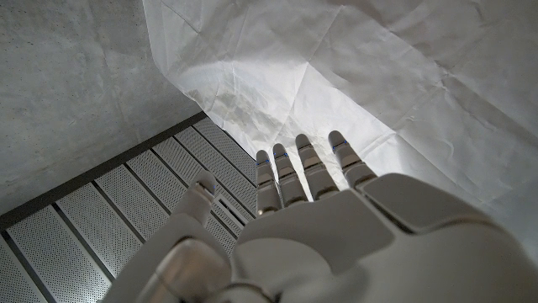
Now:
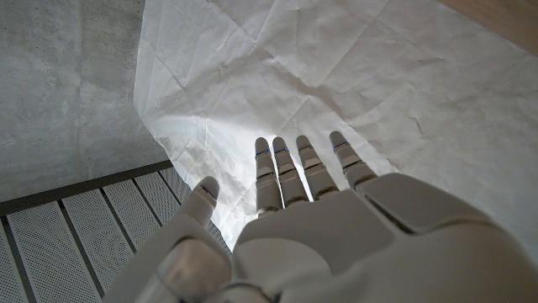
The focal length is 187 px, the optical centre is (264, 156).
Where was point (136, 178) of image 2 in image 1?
[176, 135]
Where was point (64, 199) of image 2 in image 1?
[128, 162]
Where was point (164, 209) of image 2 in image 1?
[206, 157]
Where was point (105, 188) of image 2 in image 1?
[154, 147]
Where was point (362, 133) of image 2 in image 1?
[406, 37]
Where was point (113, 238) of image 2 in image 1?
[175, 186]
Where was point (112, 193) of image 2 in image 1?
[161, 151]
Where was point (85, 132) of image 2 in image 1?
[123, 101]
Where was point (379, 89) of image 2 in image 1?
out of view
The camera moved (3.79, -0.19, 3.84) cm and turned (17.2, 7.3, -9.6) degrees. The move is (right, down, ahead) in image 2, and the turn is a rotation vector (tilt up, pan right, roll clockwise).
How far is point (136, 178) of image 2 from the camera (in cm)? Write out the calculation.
In image 1: (176, 135)
Lens distortion: small
Without the rotation = (176, 135) rotated by (-17.2, -7.3, 9.6) degrees = (145, 174)
Disparity in x = 145 - 136 = 9 px, too small to triangulate
Depth by eye ~ 146.5 cm
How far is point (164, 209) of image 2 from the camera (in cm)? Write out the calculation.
In image 1: (206, 157)
Lens distortion: small
Without the rotation = (206, 157) rotated by (-17.2, -7.3, 9.6) degrees = (171, 203)
Disparity in x = 171 - 164 = 7 px, too small to triangulate
Depth by eye ~ 139.6 cm
